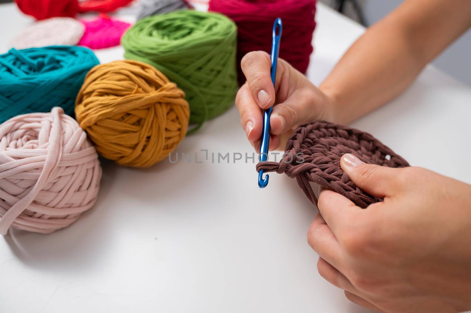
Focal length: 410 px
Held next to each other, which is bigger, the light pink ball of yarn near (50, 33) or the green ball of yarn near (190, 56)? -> the green ball of yarn
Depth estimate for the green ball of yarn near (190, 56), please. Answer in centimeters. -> 40.8 cm
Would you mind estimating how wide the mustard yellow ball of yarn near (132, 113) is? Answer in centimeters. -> 10.2 cm
